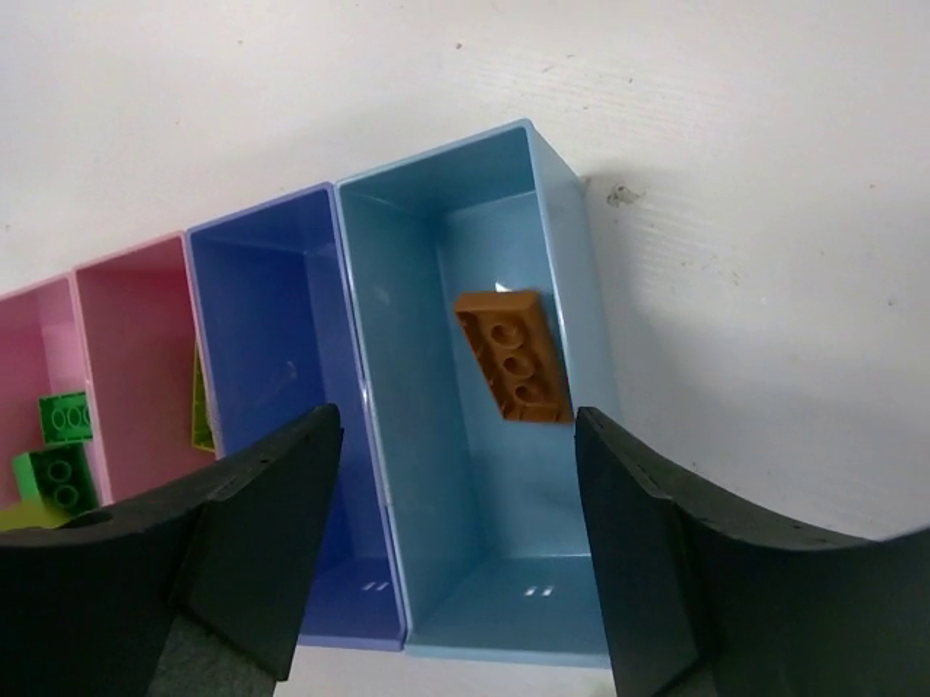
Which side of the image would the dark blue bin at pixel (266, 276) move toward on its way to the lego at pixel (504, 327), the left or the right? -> Right.
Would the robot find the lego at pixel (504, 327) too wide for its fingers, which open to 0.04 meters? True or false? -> False.
